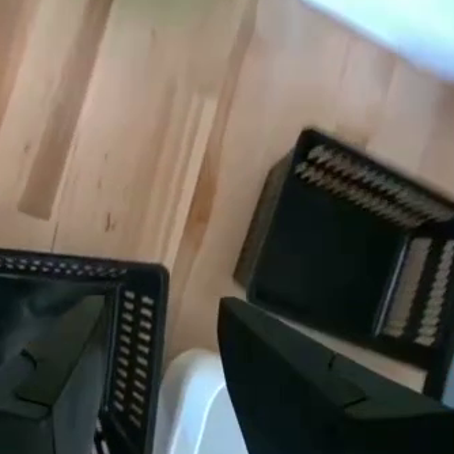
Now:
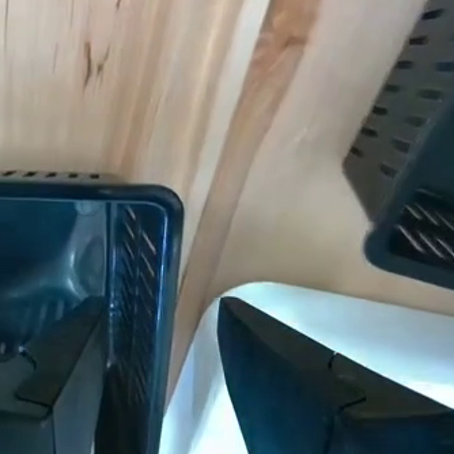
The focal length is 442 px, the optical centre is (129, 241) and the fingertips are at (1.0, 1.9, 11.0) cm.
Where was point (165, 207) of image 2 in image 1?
[161, 270]
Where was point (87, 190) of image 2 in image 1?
[109, 265]
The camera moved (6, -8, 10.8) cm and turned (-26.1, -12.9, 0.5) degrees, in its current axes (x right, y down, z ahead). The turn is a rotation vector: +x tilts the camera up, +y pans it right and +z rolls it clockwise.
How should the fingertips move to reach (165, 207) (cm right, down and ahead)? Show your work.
Same point in image 1: (161, 270)
Lens distortion: small
With the camera's turn undone = (161, 270) rotated by (26.1, 12.9, -0.5) degrees = (273, 54)
Parallax in y = 54 - 207 = -153 px
Pixels from centre = 54 - 241 = -187 px
Depth = (focal length * move down - pixels from centre * move ahead) / parallax = (442 * (-8) - (-187) * 10.8) / (-153) = (-3536 - (-2019.6)) / (-153) = -1516.4 / (-153) = 9.9 cm
Right of the camera = (x - centre x) * depth / focal length = (165 - 129) * 9.9 / 442 = 0.8 cm
Down from the camera = (y - centre y) * depth / focal length = (207 - 241) * 9.9 / 442 = -0.8 cm
From the fingertips = (right, down, depth) - fingertips = (0.8, -0.8, 9.9) - (1.0, 1.9, 11.0) = (-0.2, -2.7, -1.1) cm
Would the fingertips close on that exact spot? no
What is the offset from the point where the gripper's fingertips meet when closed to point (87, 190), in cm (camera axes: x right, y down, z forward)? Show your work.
Same point in image 1: (109, 265)
Lens distortion: small
With the camera's turn undone = (109, 265) rotated by (26.1, 12.9, -0.5) degrees = (213, 51)
Parallax in y = 51 - 190 = -139 px
Pixels from centre = 51 - 241 = -190 px
Depth = (focal length * move down - pixels from centre * move ahead) / parallax = (442 * (-8) - (-190) * 10.8) / (-139) = (-3536 - (-2052)) / (-139) = -1484 / (-139) = 10.7 cm
Right of the camera = (x - centre x) * depth / focal length = (87 - 129) * 10.7 / 442 = -1.0 cm
Down from the camera = (y - centre y) * depth / focal length = (190 - 241) * 10.7 / 442 = -1.2 cm
From the fingertips = (right, down, depth) - fingertips = (-1.0, -1.2, 10.7) - (1.0, 1.9, 11.0) = (-2.0, -3.1, -0.3) cm
Would the fingertips close on that exact spot? no
